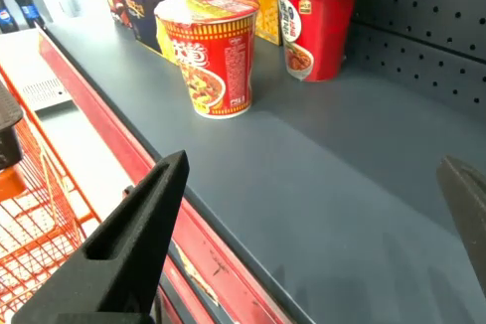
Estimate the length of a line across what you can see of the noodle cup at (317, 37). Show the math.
True span: about 7.6 cm
Edge pixels: (283, 37), (345, 37)
Span in the image = 345 - 283 = 62 px
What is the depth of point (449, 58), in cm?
36.5
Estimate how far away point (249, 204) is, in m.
0.272
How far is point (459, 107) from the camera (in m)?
0.377
